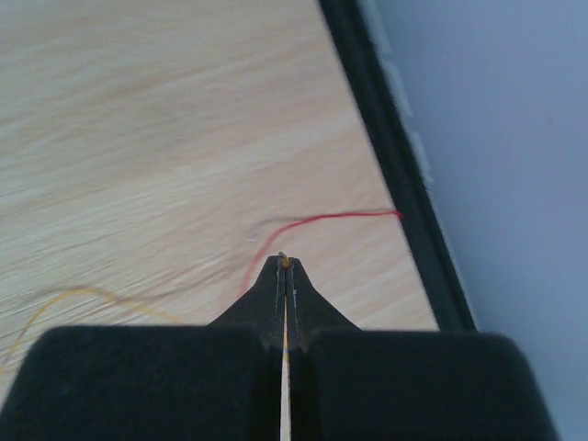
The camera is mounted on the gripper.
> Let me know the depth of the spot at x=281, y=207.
26.5 cm
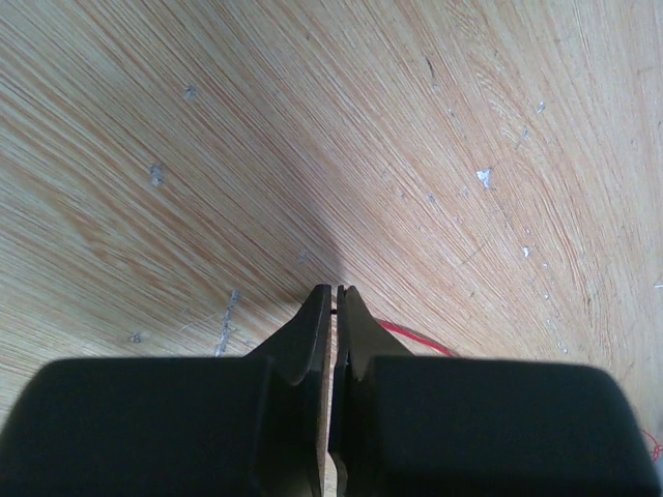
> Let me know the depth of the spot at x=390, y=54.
13.3 cm
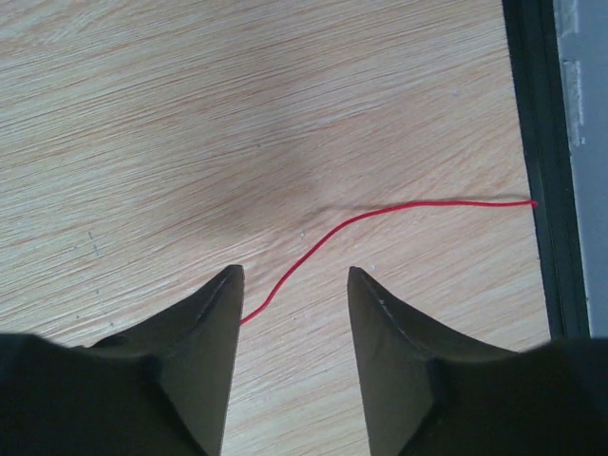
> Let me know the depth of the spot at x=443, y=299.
20.0 cm
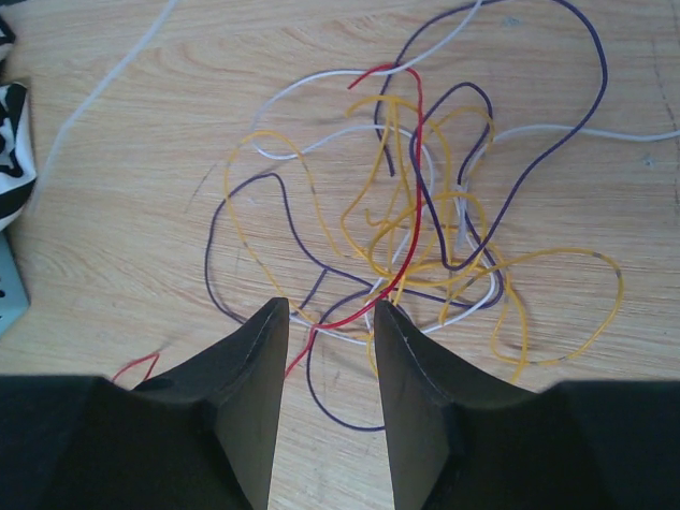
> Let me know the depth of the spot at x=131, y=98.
32.4 cm
